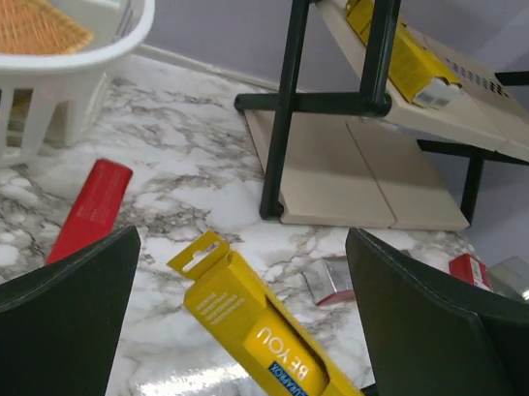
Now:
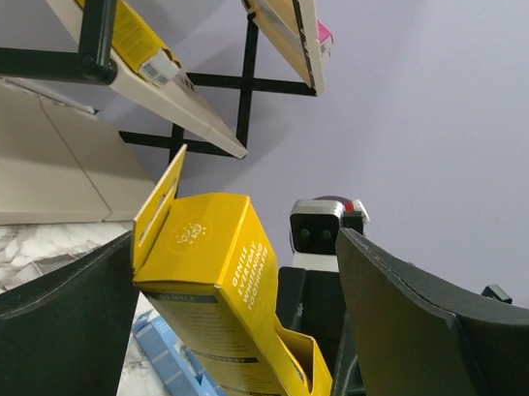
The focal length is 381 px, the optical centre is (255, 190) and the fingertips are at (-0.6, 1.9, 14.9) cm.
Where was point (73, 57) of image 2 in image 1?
[355, 96]
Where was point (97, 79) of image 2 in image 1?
[373, 114]
